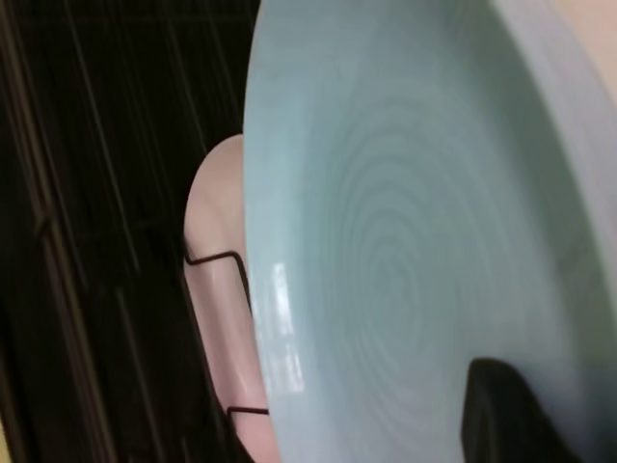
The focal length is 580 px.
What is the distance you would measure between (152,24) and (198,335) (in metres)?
0.199

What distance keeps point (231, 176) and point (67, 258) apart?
10.6 cm

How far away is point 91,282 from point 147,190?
6.5cm

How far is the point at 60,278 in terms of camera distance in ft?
1.082

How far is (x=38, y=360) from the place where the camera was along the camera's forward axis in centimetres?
31.9

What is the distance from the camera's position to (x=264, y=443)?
332mm

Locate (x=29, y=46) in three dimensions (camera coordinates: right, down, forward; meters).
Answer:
(-0.153, -0.115, 0.336)

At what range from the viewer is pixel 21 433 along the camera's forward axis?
0.311m

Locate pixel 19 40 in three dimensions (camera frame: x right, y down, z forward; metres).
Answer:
(-0.157, -0.118, 0.334)

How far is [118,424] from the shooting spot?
0.334 meters

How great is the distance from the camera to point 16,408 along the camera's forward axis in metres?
0.311

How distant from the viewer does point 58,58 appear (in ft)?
1.130

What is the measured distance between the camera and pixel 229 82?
0.399 m

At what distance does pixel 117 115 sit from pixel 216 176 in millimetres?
86

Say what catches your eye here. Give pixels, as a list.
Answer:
- blue plate [404,232]
